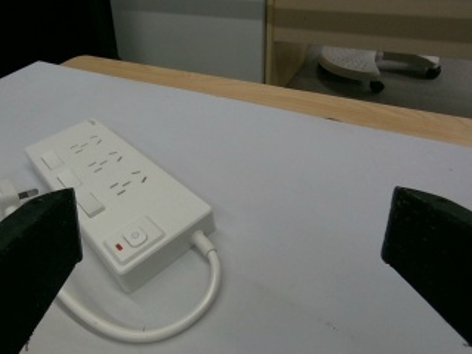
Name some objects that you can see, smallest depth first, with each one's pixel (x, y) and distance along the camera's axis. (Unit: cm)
white power strip: [134, 216], 25.0 cm
office chair base: [356, 64], 161.6 cm

